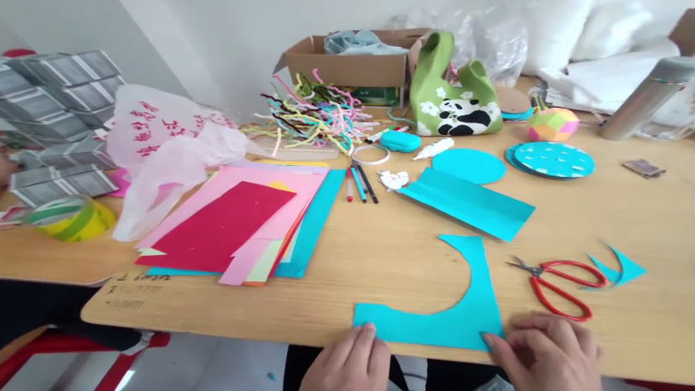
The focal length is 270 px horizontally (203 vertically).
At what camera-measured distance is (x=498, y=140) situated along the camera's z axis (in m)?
0.59

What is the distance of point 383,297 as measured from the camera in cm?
33.6

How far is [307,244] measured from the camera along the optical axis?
422mm

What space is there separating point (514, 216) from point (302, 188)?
377mm

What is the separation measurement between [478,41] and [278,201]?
81.7 cm

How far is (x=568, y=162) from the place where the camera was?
485 mm

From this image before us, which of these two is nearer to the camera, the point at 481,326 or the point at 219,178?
the point at 481,326

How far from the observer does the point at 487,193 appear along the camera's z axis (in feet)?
1.42

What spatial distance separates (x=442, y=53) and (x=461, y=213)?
49.1 centimetres

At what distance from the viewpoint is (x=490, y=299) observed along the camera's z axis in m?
0.31

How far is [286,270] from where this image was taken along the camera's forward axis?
388 mm

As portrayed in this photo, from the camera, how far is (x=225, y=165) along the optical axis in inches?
24.25

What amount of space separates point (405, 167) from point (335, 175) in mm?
146

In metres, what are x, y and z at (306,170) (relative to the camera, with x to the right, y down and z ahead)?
(-0.084, -0.069, 0.577)

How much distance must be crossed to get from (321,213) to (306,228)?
4.6 centimetres

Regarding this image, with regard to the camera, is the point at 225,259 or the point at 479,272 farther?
the point at 225,259

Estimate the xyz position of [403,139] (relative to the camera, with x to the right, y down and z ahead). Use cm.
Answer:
(12.7, -16.6, 58.9)

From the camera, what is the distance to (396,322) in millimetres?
310

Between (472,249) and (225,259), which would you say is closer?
(472,249)

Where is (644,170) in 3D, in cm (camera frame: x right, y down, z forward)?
(57.5, -6.5, 45.6)

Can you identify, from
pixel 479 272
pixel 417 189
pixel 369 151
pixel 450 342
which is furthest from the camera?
pixel 369 151

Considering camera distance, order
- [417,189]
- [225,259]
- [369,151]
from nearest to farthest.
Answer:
[225,259] → [417,189] → [369,151]

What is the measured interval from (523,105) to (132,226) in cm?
92.2
